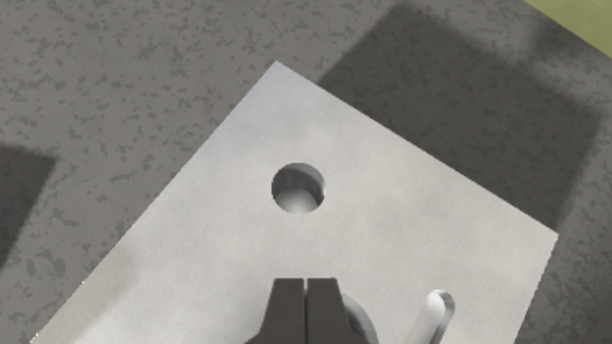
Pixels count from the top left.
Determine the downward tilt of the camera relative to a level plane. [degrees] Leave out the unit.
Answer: 69
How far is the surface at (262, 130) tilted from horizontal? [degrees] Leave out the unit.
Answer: 0
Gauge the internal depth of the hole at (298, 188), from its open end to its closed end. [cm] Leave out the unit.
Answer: 3.7
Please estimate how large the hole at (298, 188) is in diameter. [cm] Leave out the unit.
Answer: 2.5
